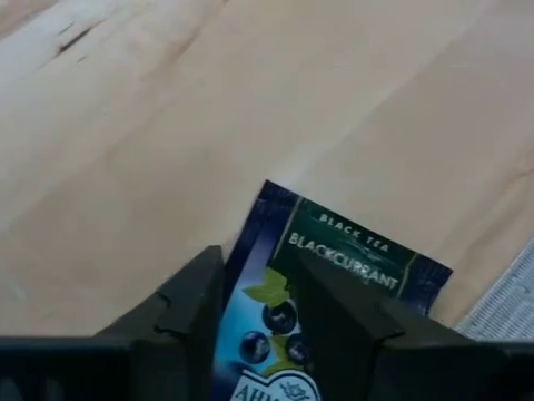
Horizontal and vertical move so the jaws point at the blue sachet at x=255, y=318, in cm? Roughly is fine.
=> left 0; down 1
